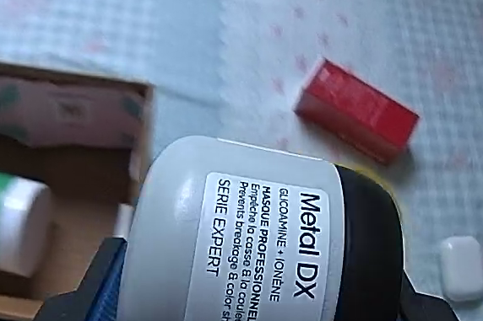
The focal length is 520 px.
- Is the gripper opening of 13 cm too narrow to fit around the red box @ x=339, y=100? (Y/N)
- N
- Must the red box @ x=339, y=100 go left or right to be in the horizontal centre of the picture?
- left
